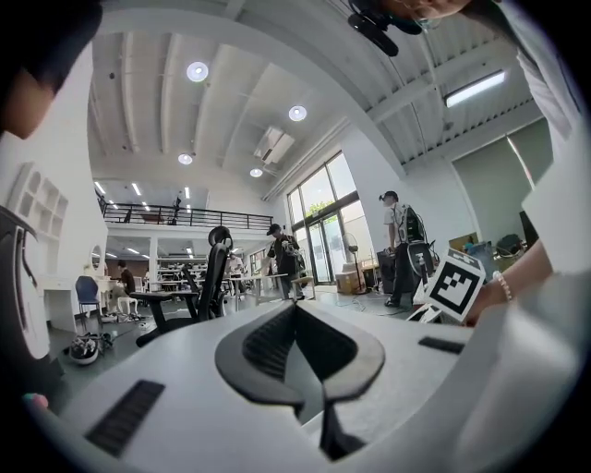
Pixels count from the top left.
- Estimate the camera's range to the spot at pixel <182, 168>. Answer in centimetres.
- 516 cm
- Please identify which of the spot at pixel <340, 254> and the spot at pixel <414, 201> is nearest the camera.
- The spot at pixel <414, 201>
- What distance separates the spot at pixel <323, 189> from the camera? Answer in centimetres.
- 548 cm
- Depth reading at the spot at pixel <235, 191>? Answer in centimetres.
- 677 cm
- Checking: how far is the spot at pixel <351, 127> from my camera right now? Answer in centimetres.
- 390 cm
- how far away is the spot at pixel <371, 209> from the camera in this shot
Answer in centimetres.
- 354 cm
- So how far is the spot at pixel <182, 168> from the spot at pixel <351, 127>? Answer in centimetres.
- 740 cm
